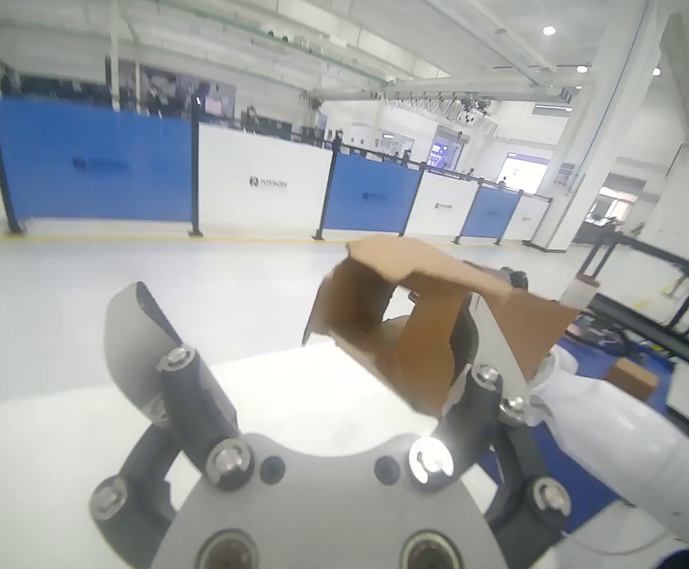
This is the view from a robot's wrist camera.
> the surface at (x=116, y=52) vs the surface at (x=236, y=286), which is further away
The surface at (x=116, y=52).
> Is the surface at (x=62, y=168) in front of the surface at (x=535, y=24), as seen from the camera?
Yes.
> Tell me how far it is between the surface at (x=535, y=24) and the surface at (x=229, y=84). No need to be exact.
5.8 m.
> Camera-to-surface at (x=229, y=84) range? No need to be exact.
4.9 m.
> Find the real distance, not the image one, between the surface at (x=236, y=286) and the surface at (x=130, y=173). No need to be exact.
1.5 m.
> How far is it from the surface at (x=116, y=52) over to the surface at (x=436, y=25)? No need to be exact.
5.6 m.
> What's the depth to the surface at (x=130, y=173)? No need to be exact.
2.2 m.
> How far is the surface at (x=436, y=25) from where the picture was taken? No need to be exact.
4.8 m.
